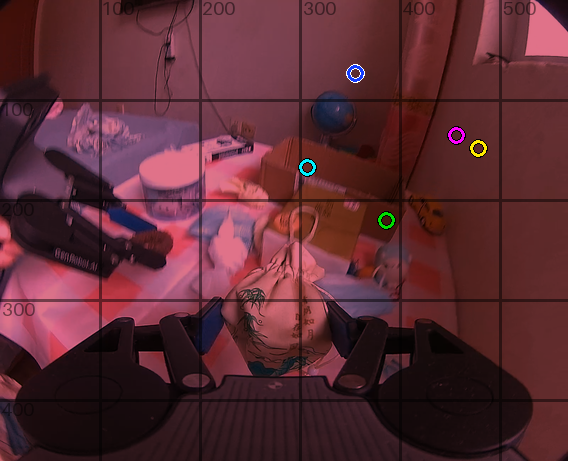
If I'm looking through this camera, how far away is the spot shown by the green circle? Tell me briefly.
Roughly 36.0 cm from the viewpoint.
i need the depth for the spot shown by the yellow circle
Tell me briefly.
35.6 cm, roughly.
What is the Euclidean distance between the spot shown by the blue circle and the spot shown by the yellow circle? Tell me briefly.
~95.9 cm
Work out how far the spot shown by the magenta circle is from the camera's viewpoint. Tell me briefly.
I'd say 48.4 cm.
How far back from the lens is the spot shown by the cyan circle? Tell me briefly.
Maybe 49.7 cm.
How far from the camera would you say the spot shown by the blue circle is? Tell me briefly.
105.6 cm.
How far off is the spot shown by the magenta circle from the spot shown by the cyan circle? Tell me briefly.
Estimated: 38.7 cm.
